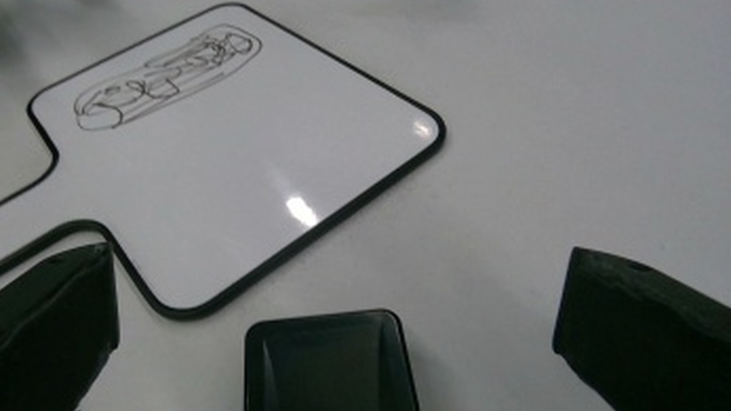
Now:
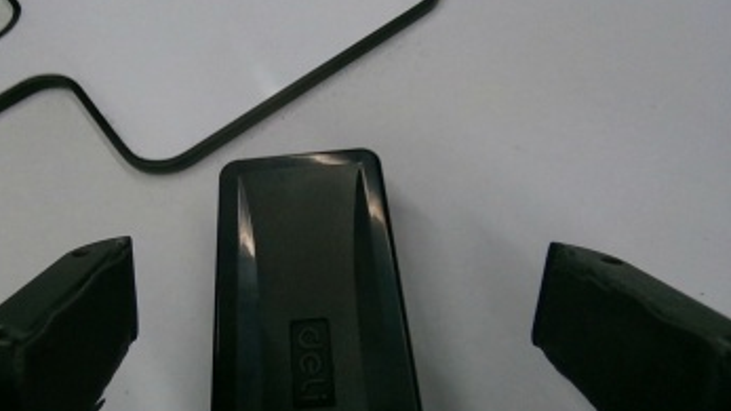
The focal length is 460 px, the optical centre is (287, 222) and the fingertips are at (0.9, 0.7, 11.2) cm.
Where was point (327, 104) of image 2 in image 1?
[344, 247]
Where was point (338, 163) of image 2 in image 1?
[359, 322]
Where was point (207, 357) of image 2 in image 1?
out of view
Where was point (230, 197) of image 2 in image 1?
[256, 357]
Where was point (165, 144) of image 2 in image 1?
[190, 291]
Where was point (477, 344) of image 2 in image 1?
out of view
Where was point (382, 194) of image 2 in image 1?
[403, 348]
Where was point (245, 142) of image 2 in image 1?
[267, 287]
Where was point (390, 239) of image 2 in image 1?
[411, 385]
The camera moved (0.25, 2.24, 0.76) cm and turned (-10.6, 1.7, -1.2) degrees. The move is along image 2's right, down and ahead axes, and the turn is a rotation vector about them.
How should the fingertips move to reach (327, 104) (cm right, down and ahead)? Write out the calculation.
In image 1: (344, 247)
Lens distortion: small
With the camera's turn undone = (344, 247) rotated by (10.6, -1.7, 1.2) degrees = (331, 163)
Shift in y = 163 - 104 = 59 px
Pixels from centre = 163 - 222 = -59 px
Depth = (focal length * move down - pixels from centre * move ahead) / shift = (460 * 2.24 - (-59) * 0.76) / 59 = (1030.4 - (-44.84)) / 59 = 1075.24 / 59 = 18.2 cm
Right of the camera = (x - centre x) * depth / focal length = (327 - 287) * 18.2 / 460 = 1.6 cm
Down from the camera = (y - centre y) * depth / focal length = (104 - 222) * 18.2 / 460 = -4.7 cm
Offset = (right, down, depth) - fingertips = (1.6, -4.7, 18.2) - (0.9, 0.7, 11.2) = (0.7, -5.4, 7.0) cm
If I closed now, would that point be between the fingertips? no
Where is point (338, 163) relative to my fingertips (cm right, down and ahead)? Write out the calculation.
In image 1: (359, 322)
Lens distortion: small
With the camera's turn undone = (359, 322) rotated by (10.6, -1.7, 1.2) degrees = (342, 236)
Shift in y = 236 - 163 = 73 px
Pixels from centre = 236 - 222 = 14 px
Depth = (focal length * move down - pixels from centre * move ahead) / shift = (460 * 2.24 - 14 * 0.76) / 73 = (1030.4 - 10.64) / 73 = 1019.76 / 73 = 14.0 cm
Right of the camera = (x - centre x) * depth / focal length = (338 - 287) * 14.0 / 460 = 1.6 cm
Down from the camera = (y - centre y) * depth / focal length = (163 - 222) * 14.0 / 460 = -1.8 cm
Offset = (right, down, depth) - fingertips = (1.6, -1.8, 14.0) - (0.9, 0.7, 11.2) = (0.7, -2.5, 2.8) cm
If I closed now, would that point be between the fingertips? no
